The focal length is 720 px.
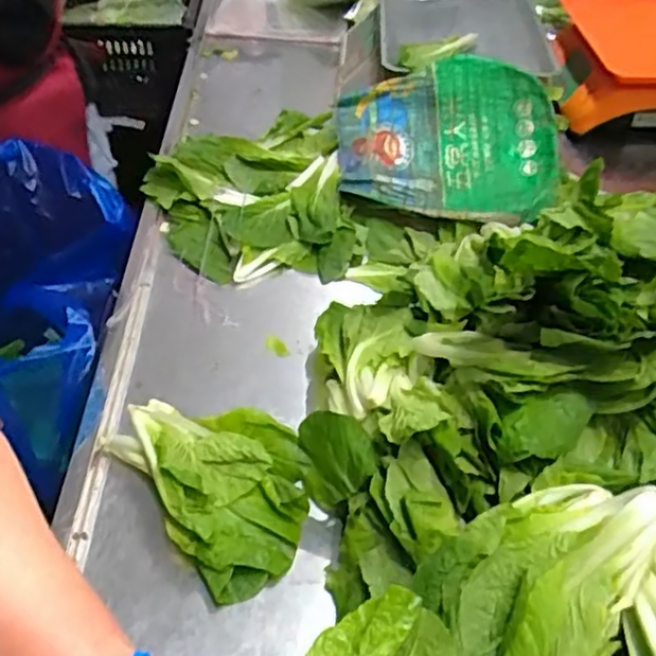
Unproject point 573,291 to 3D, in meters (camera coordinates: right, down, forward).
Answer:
(0.179, -0.026, 0.529)

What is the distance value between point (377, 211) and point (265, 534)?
1.514ft

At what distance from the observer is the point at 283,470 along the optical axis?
24.26 inches

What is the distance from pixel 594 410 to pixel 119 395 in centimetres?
43.3

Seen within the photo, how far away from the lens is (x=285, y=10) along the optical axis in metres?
1.358

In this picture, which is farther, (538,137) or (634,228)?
(538,137)

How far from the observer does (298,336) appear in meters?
0.754

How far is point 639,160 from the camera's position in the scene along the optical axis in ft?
3.584

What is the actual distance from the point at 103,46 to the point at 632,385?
1.187 meters

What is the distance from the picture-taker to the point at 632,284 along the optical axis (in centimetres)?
57.8

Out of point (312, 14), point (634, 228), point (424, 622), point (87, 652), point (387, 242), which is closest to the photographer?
point (87, 652)

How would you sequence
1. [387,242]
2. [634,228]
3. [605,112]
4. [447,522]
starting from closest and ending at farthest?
1. [447,522]
2. [634,228]
3. [387,242]
4. [605,112]

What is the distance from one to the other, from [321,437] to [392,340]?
153mm

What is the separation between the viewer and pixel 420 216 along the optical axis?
0.892m

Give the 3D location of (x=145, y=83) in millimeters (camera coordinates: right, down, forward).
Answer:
(-343, -461, 1356)

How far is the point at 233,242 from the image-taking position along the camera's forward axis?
832 millimetres

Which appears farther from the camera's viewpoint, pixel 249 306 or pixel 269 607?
pixel 249 306

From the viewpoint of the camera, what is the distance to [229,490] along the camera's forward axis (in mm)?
609

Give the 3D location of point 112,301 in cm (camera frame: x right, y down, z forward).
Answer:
(-23.6, -2.9, 78.9)

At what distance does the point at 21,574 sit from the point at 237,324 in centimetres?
47.2

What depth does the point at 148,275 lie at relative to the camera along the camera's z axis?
0.822m

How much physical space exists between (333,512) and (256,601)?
0.094 metres

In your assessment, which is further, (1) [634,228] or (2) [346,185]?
(2) [346,185]
